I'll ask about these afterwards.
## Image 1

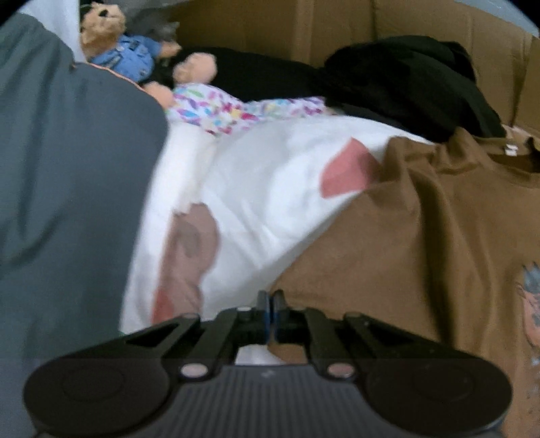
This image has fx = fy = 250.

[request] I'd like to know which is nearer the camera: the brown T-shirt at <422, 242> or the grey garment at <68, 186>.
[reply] Looks like the grey garment.
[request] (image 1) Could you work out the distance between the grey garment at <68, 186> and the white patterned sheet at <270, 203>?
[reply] They're about 17.3 centimetres apart.
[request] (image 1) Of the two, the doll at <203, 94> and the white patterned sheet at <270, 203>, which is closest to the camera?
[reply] Looks like the white patterned sheet.
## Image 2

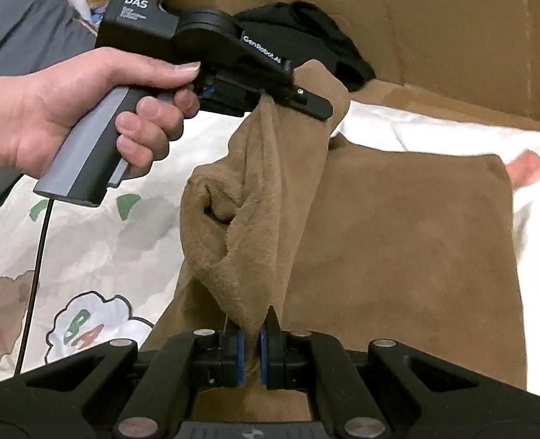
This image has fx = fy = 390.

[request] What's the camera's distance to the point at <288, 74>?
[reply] Looks like 23.1 centimetres.
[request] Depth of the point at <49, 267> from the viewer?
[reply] 46.5 centimetres or so.
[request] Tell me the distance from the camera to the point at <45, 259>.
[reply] Looks like 48.0 centimetres.
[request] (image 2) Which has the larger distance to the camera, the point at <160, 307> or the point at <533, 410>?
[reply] The farther one is the point at <160, 307>.
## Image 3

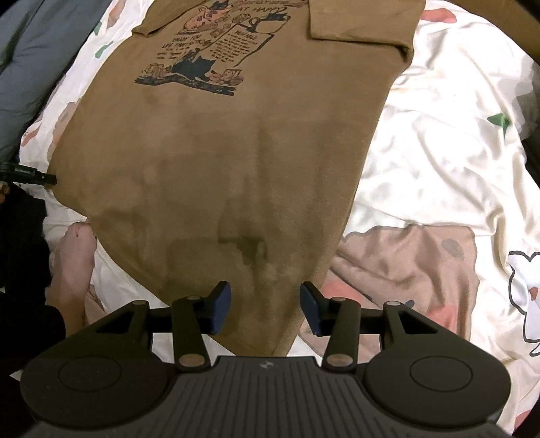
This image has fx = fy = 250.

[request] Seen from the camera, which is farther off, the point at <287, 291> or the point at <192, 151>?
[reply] I think the point at <192, 151>.
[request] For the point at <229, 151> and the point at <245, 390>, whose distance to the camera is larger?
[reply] The point at <229, 151> is further.
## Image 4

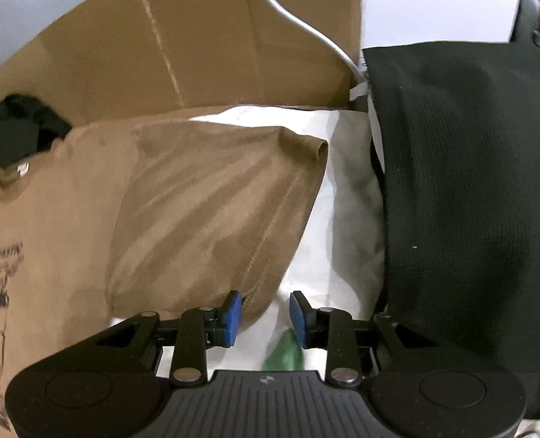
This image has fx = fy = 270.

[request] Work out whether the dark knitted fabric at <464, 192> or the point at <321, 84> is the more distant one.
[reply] That's the point at <321, 84>.
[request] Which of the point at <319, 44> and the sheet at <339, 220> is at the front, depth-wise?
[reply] That would be the sheet at <339, 220>.
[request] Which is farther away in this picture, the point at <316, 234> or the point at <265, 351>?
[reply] The point at <316, 234> is further away.
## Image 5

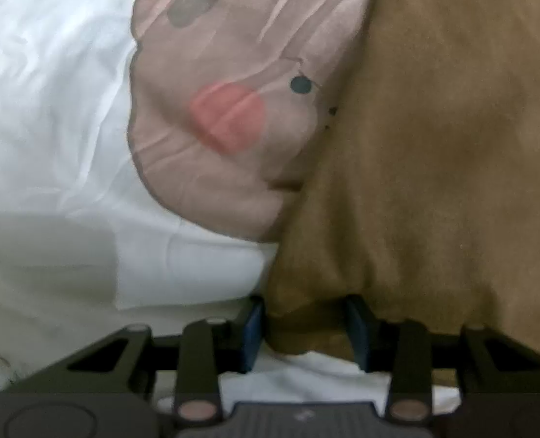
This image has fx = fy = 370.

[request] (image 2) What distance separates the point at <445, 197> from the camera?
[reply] Looks like 32.1 centimetres.
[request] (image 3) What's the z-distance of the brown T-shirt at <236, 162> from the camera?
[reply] The camera is 25.6 centimetres from the brown T-shirt at <236, 162>.
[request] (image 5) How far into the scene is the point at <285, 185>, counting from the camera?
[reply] The depth is 15.6 centimetres.
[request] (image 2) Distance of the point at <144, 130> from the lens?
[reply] The depth is 22.5 centimetres.
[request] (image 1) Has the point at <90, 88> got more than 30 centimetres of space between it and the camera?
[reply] No
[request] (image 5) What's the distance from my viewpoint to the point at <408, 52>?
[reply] The depth is 14.1 centimetres.
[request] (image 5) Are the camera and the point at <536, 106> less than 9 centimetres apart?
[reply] No
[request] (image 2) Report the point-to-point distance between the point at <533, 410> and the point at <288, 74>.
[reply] Straight line: 22.1 centimetres.
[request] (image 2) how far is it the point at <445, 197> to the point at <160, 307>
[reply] Estimated: 28.8 centimetres.
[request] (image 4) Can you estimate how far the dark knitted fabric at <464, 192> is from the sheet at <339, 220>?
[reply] About 10.8 centimetres.
